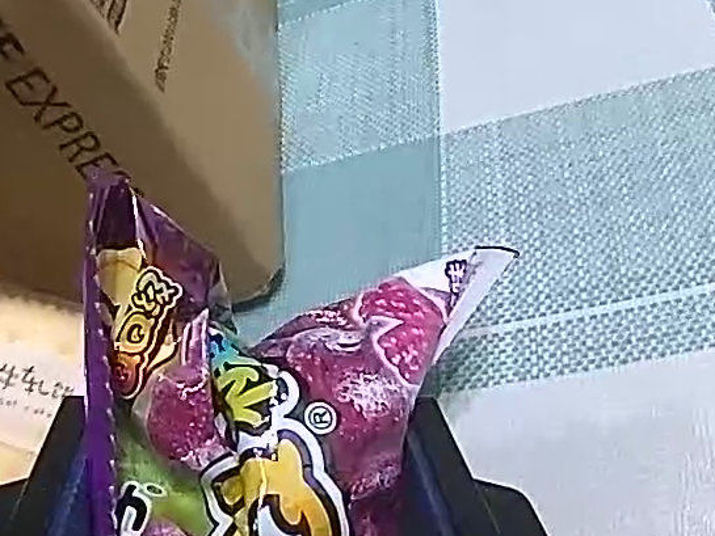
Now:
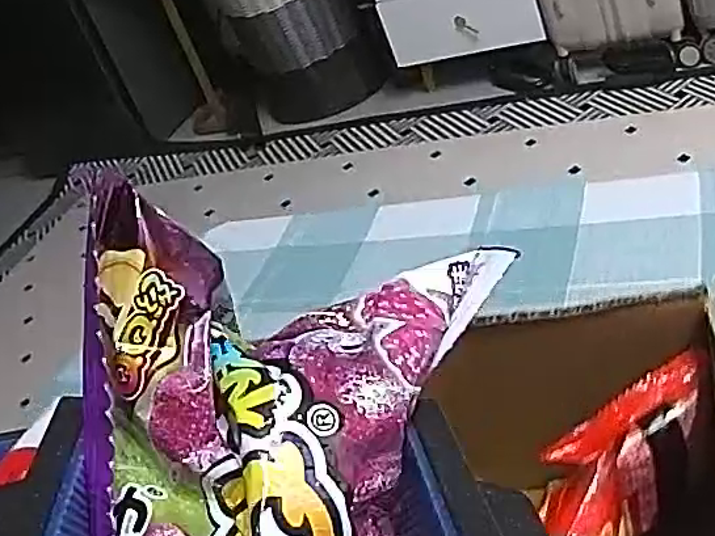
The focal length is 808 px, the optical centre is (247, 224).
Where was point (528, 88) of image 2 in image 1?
out of view
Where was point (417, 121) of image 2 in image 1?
out of view
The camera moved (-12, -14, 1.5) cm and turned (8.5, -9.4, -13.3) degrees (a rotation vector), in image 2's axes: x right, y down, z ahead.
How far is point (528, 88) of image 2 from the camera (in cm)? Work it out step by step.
Same point in image 1: out of view, so can't triangulate
Estimated depth ≈ 159.3 cm
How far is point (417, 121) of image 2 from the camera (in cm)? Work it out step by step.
Same point in image 1: out of view, so can't triangulate
Estimated depth ≈ 166.1 cm
